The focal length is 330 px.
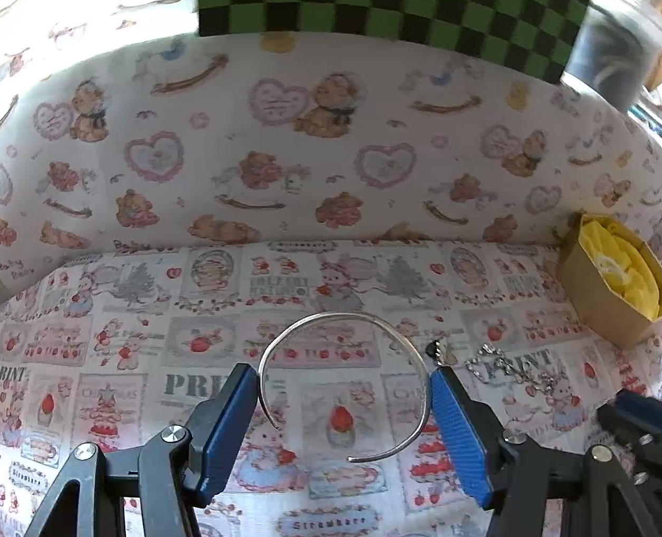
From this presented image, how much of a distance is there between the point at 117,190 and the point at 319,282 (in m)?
0.140

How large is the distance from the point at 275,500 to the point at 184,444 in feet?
0.235

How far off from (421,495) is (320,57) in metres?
0.207

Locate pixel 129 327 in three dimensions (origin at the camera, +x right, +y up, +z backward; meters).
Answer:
(-0.118, -0.033, -0.162)

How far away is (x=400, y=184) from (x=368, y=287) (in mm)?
67

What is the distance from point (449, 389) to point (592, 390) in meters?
0.154

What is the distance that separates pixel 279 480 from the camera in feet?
0.389

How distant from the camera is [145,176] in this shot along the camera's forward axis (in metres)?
0.160

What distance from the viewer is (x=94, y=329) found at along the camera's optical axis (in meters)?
0.159

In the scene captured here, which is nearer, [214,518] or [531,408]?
[214,518]

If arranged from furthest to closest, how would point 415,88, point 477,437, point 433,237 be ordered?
point 433,237, point 415,88, point 477,437

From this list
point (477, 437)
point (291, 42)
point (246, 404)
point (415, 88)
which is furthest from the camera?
point (415, 88)

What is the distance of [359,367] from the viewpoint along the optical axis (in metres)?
0.162

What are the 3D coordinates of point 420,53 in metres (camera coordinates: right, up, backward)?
(0.042, 0.105, -0.128)

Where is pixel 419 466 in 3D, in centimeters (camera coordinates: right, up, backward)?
(4.1, -9.3, -12.8)

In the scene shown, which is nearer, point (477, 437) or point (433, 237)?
point (477, 437)

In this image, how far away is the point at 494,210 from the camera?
216mm

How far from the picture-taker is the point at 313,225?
0.686 ft

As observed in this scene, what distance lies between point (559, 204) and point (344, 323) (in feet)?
0.653

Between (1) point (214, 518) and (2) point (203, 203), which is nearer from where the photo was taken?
(1) point (214, 518)

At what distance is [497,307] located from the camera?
19.7cm

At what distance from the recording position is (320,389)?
15.0 cm

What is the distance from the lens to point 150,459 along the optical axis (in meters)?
0.059
